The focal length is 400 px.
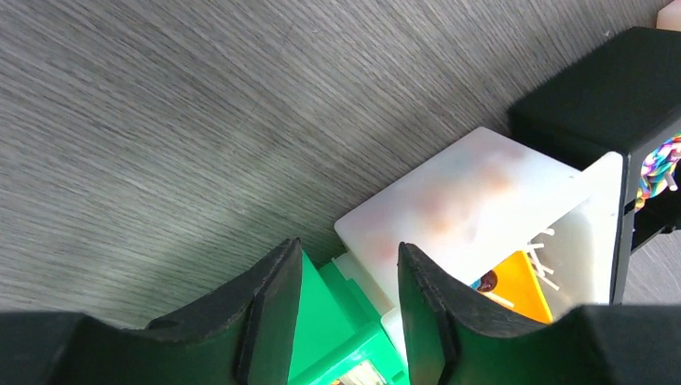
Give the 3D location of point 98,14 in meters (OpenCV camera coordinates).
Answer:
(-0.078, -0.058, 0.133)

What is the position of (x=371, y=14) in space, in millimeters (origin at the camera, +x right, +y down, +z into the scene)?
(13, -75, 171)

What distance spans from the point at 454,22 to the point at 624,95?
9.1cm

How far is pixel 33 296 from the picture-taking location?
0.165 m

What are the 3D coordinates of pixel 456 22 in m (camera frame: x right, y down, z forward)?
(0.055, -0.081, 0.189)

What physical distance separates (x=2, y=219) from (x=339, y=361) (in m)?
0.132

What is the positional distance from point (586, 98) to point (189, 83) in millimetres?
191

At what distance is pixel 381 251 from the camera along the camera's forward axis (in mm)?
180

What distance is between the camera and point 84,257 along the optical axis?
0.548ft

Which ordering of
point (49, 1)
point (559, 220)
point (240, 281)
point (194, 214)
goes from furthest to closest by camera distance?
1. point (559, 220)
2. point (194, 214)
3. point (49, 1)
4. point (240, 281)

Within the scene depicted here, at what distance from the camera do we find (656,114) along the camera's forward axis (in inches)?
6.69

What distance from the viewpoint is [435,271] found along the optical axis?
4.28 inches

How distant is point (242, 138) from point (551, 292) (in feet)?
0.710

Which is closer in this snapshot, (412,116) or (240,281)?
(240,281)

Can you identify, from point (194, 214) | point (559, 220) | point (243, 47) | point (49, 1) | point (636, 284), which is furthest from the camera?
point (636, 284)

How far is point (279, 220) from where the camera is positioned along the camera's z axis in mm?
199

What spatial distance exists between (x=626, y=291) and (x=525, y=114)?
1.140 feet

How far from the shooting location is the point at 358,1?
0.166 m

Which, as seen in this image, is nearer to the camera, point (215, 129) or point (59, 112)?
point (59, 112)

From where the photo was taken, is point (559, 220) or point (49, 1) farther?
point (559, 220)

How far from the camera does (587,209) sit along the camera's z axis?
18.0 centimetres

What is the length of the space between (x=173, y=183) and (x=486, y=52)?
163 millimetres

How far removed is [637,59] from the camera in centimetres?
21.0
